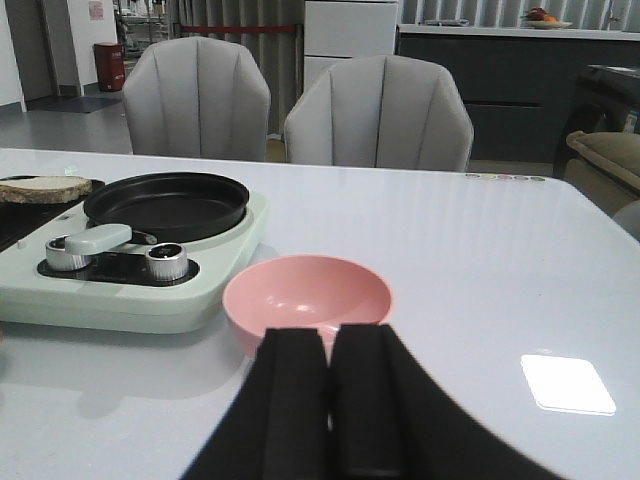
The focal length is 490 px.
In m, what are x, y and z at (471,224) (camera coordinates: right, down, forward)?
(0.212, -0.005, 0.678)

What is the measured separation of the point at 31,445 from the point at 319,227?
1.330 ft

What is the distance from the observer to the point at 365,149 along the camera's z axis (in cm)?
135.8

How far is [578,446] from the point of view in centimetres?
33.2

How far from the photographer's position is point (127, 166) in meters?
0.869

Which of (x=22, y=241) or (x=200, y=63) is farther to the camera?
(x=200, y=63)

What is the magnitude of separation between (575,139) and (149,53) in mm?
1437

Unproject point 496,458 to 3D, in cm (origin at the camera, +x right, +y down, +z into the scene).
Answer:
(2.5, 3.2, 6.9)

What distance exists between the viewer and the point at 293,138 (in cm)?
127.6

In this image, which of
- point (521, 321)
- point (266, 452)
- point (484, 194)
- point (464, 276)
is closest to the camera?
point (266, 452)

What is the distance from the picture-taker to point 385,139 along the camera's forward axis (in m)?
1.343

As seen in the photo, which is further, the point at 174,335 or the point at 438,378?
the point at 174,335

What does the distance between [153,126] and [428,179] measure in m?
1.175

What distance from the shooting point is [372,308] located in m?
0.407

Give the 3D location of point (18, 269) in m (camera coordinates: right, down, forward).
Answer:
(-0.246, 0.034, 0.408)

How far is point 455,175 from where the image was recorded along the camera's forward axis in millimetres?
880

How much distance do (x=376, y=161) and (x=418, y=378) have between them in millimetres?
1301

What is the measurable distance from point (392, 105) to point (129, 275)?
1.056m

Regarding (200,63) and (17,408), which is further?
(200,63)

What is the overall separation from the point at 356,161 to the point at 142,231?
969 millimetres

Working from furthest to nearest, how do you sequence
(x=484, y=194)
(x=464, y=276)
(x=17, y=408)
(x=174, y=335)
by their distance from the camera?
1. (x=484, y=194)
2. (x=464, y=276)
3. (x=174, y=335)
4. (x=17, y=408)

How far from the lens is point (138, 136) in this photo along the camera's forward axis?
1678 millimetres

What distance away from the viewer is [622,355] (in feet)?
1.389
